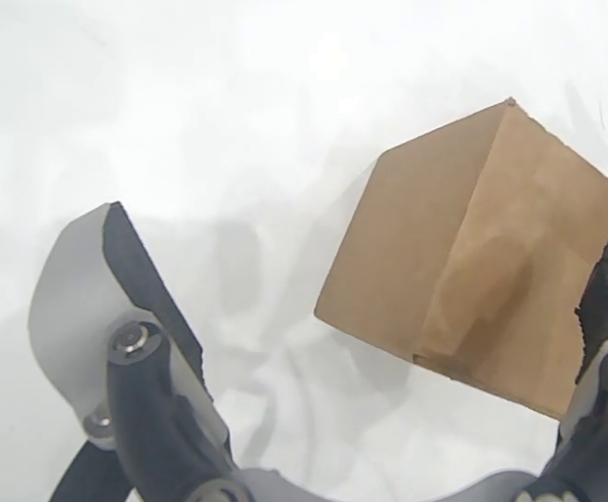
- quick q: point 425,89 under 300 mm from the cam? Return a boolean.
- true
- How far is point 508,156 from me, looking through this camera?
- 109 mm
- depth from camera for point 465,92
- 211 mm
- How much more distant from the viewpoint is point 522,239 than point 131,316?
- 27 mm
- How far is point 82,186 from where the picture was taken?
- 163 mm
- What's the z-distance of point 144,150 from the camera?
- 168 mm
